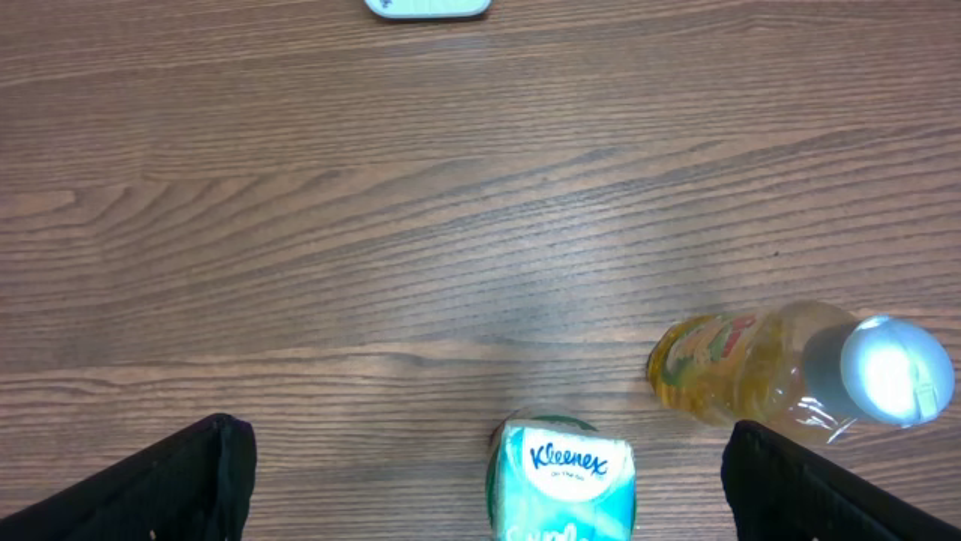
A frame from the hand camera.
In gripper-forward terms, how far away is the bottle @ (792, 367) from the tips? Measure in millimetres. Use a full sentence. The fingertips would draw level with the bottle @ (792, 367) after a forward move of 62mm.
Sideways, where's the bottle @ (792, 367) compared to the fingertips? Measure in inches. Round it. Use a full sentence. The side offset from the fingertips to the bottle @ (792, 367) works out to 4in right.
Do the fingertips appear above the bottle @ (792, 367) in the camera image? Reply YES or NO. NO.
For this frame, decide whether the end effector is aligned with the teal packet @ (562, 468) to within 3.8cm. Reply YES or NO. NO.
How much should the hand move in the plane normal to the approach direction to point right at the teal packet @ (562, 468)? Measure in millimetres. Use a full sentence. The in-plane displacement from the gripper axis to the teal packet @ (562, 468) amounts to 31mm right and 77mm down.
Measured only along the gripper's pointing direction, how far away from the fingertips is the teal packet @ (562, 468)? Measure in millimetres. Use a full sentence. In the gripper's forward direction, the gap from the tips to the teal packet @ (562, 468) measures 64mm.
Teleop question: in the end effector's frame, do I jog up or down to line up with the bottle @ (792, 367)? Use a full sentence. To aim directly at the bottle @ (792, 367), the end effector must shift, in its own frame, down.
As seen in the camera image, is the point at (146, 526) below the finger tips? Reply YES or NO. YES.
